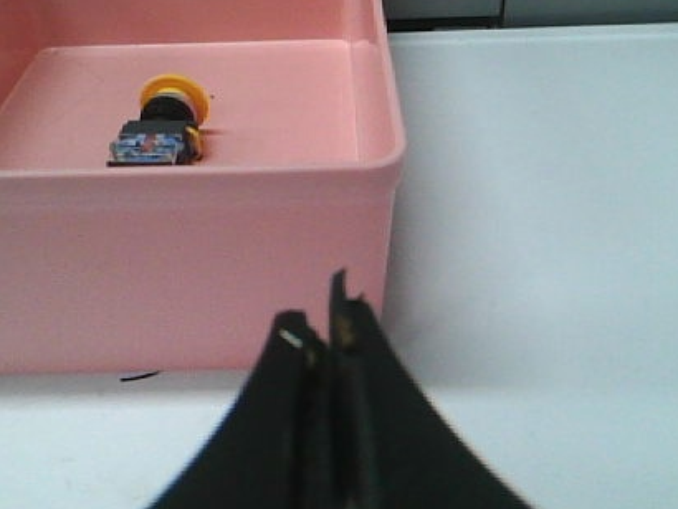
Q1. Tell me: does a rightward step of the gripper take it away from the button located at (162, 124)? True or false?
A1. true

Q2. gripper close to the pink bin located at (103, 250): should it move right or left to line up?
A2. left

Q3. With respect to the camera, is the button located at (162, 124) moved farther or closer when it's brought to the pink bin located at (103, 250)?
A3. closer

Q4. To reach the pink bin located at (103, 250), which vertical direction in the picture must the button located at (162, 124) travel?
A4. down

